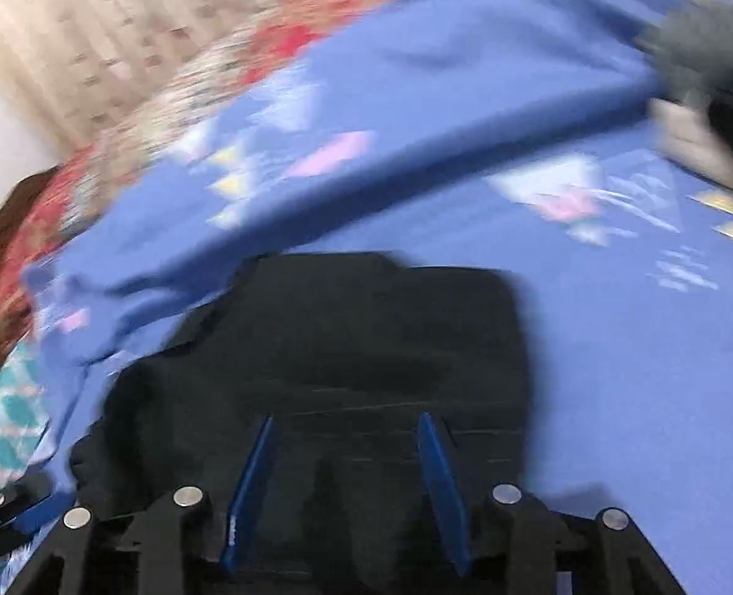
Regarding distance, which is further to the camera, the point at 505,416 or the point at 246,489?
the point at 505,416

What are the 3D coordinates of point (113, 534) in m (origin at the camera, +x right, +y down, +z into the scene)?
(-0.054, 0.050, 0.057)

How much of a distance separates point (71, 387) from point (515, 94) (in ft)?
2.647

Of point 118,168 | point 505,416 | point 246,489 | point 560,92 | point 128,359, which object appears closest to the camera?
point 246,489

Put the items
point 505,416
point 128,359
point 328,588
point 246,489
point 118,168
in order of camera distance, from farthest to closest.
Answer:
point 118,168, point 128,359, point 505,416, point 328,588, point 246,489

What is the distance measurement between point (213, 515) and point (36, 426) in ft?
2.451

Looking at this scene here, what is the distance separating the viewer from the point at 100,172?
61.5 centimetres

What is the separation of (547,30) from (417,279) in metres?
0.254

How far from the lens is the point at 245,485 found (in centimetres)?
7.8

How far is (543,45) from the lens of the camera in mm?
246

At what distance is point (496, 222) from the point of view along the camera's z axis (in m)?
0.270

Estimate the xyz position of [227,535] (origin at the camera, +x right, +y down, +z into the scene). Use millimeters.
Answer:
(-28, 48, 62)

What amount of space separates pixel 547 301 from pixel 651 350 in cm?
7.1

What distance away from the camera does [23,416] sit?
488mm

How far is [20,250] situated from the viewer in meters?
0.648

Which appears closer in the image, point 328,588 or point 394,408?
point 328,588

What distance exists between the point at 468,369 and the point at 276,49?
0.544m

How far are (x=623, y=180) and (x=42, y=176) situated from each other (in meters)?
1.600

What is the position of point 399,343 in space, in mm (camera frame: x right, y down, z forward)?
(18, 24, 202)

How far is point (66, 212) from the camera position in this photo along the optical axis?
62.3 cm

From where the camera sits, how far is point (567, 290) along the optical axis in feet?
0.689

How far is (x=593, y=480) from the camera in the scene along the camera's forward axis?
5.45 inches

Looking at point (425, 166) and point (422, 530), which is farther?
point (425, 166)
